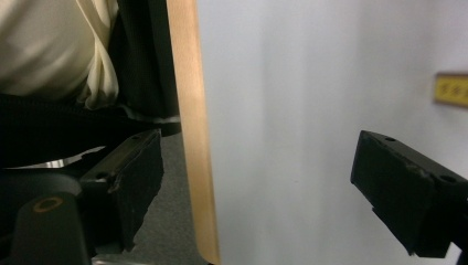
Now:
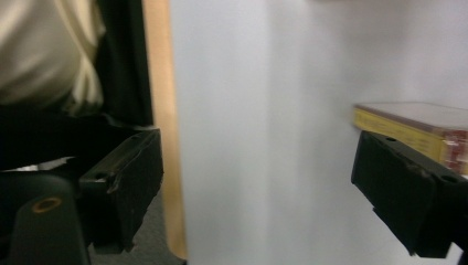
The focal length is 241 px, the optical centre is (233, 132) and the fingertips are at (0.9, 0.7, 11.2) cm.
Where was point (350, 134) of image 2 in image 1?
[429, 113]
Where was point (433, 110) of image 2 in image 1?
out of view
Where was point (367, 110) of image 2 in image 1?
[458, 77]
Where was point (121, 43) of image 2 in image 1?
[137, 21]
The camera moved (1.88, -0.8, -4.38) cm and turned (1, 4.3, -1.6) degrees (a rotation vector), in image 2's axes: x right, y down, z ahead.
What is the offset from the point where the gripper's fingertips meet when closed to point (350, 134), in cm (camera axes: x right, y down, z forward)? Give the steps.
Same point in image 1: (429, 113)
Lens distortion: small
With the camera's turn undone = (429, 113) rotated by (-1, -4.3, 1.6) degrees = (401, 123)
Parallax in x = 401 − 350 = 51 px
Pixels from centre = 401 − 233 = 168 px
Depth = (focal length × move right − pixels from centre × move ahead) ÷ parallax = (241 × 1.88 − 168 × (-4.38)) ÷ 51 = (453.08 − (-735.84)) ÷ 51 = 1188.92 ÷ 51 = 23.3 cm
Right of the camera = (x − centre x) × depth ÷ focal length = (350 − 233) × 23.3 ÷ 241 = 11.3 cm
Down from the camera = (y − centre y) × depth ÷ focal length = (134 − 132) × 23.3 ÷ 241 = 0.2 cm
From the fingertips = (right, down, depth) − fingertips = (11.3, 0.2, 23.3) − (0.9, 0.7, 11.2) = (10.4, -0.5, 12.1) cm
Between the fingers? no
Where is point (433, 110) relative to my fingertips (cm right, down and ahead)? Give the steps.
Same point in image 1: out of view, so can't triangulate
Estimated depth ≈ 18.1 cm
Right of the camera ≈ 15.2 cm
Down from the camera ≈ -1.6 cm
From the fingertips = (right, down, depth) − fingertips = (15.2, -1.6, 18.1) − (0.9, 0.7, 11.2) = (14.3, -2.3, 6.9) cm
Between the fingers? no
